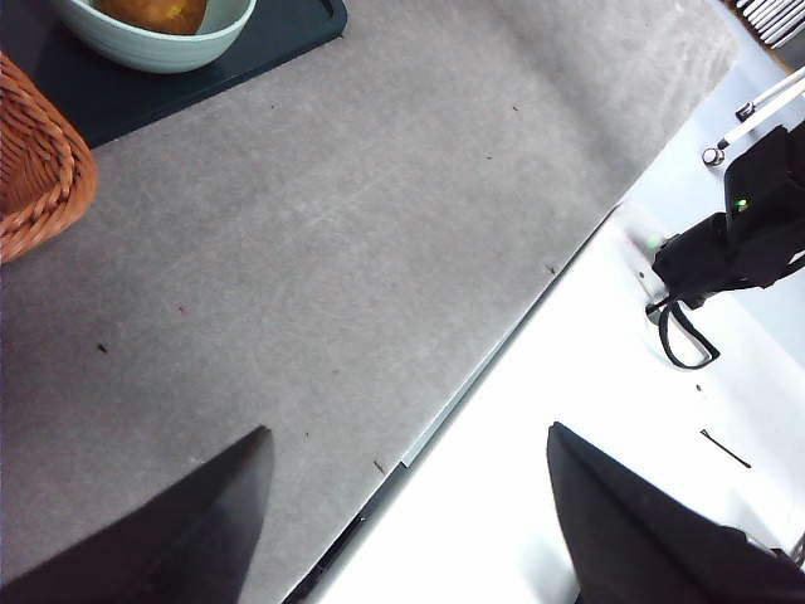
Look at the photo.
* **lateral gap from the gripper to the bowl located at [165, 52]:** 5.4 inches to the left
* **the bowl located at [165, 52] forward distance from tips along the gripper's axis:** 9.4 inches
* **Own-frame vertical fingertip shift toward the bowl located at [165, 52]:** up
